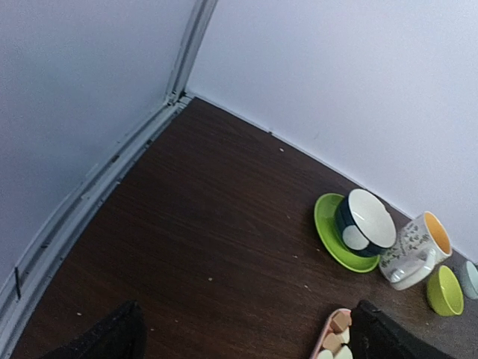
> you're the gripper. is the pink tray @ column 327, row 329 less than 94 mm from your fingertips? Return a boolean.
false
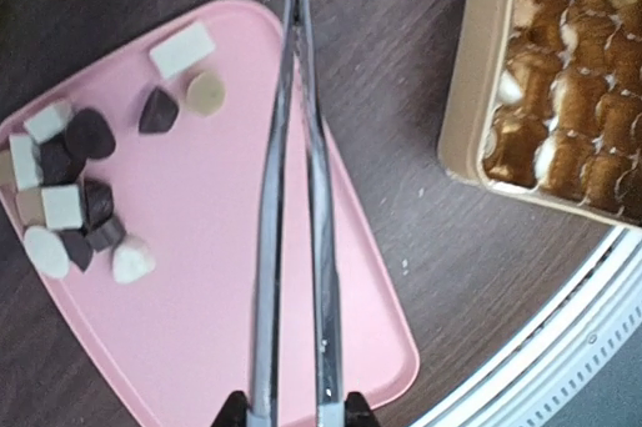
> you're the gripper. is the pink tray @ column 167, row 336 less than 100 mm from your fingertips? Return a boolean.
false
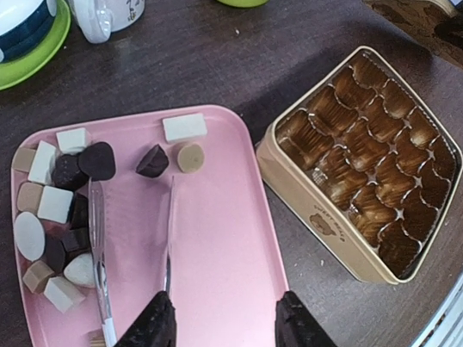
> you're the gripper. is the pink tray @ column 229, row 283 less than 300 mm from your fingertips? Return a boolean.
true
